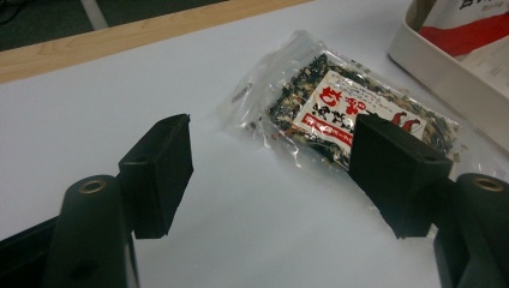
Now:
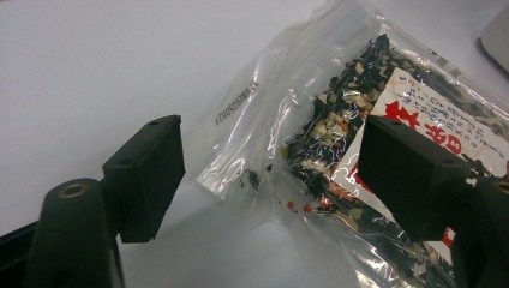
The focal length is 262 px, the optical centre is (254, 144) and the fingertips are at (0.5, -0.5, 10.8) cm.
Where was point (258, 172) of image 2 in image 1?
[255, 121]
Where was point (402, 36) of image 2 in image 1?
[335, 54]
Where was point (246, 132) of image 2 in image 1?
[247, 107]
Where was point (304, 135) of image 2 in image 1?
[277, 104]
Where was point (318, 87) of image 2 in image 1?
[284, 81]
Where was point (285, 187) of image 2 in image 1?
[269, 128]
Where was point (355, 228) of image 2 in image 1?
[305, 142]
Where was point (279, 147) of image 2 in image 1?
[264, 109]
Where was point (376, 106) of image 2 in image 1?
[316, 89]
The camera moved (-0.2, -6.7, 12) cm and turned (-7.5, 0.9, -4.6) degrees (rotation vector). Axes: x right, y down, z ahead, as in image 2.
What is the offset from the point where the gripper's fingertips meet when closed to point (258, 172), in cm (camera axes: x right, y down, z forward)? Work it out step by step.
Match in image 1: (255, 121)
Lens distortion: small
With the camera's turn undone = (255, 121) rotated by (7.5, -0.9, 4.6) degrees = (254, 86)
Shift in y = 86 - 172 = -86 px
Pixels from centre = 86 - 144 = -58 px
Depth = (focal length × move down - pixels from centre × move ahead) / shift = (262 × (-6.7) - (-58) × 12) / (-86) = (-1755.4 - (-696)) / (-86) = -1059.4 / (-86) = 12.3 cm
Right of the camera = (x - centre x) × depth / focal length = (258 - 254) × 12.3 / 262 = 0.2 cm
Down from the camera = (y - centre y) × depth / focal length = (172 - 144) × 12.3 / 262 = 1.3 cm
From the fingertips = (right, down, depth) - fingertips = (0.2, 1.3, 12.3) - (0.5, -0.5, 10.8) = (-0.3, 1.8, 1.5) cm
Would the fingertips close on that exact spot? no
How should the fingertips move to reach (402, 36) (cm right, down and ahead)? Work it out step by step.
Match in image 1: (335, 54)
Lens distortion: small
With the camera's turn undone = (335, 54) rotated by (7.5, -0.9, 4.6) degrees = (343, 21)
Shift in x = 343 - 402 = -59 px
Pixels from centre = 343 - 254 = 89 px
Depth = (focal length × move right - pixels from centre × move ahead) / shift = (262 × (-0.2) - 89 × 12) / (-59) = (-52.4 - 1068) / (-59) = -1120.4 / (-59) = 19.0 cm
Right of the camera ≈ 10.9 cm
Down from the camera ≈ -7.9 cm
From the fingertips = (right, down, depth) - fingertips = (10.9, -7.9, 19.0) - (0.5, -0.5, 10.8) = (10.4, -7.4, 8.2) cm
Would the fingertips close on that exact spot? no
